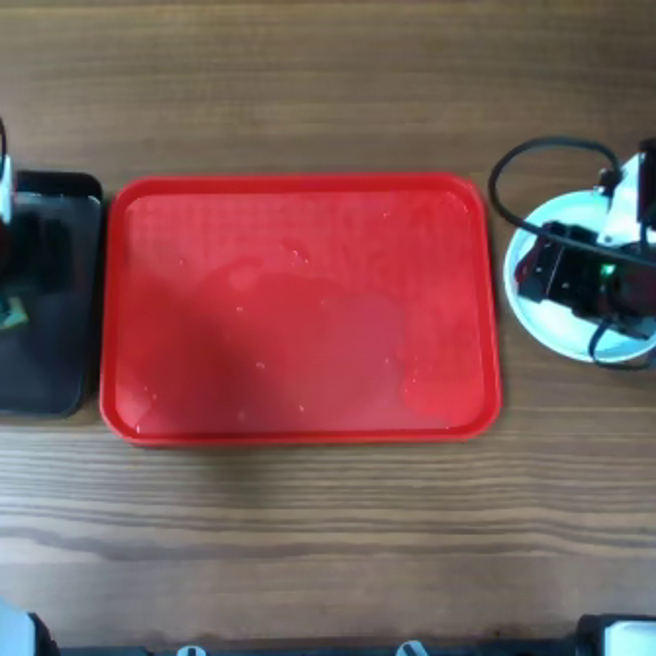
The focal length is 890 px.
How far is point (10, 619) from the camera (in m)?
0.657
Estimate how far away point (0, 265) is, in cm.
74.1
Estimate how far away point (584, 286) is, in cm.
71.4
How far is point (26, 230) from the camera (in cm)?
77.5
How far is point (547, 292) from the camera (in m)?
0.715
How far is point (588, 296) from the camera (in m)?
0.713
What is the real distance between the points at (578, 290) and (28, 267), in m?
0.460
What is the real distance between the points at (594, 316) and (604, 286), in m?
0.041
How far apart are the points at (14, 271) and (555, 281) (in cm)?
45.1
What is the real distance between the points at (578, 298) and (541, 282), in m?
0.035
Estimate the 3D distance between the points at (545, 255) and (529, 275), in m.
0.020
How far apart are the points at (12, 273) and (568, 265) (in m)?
0.463
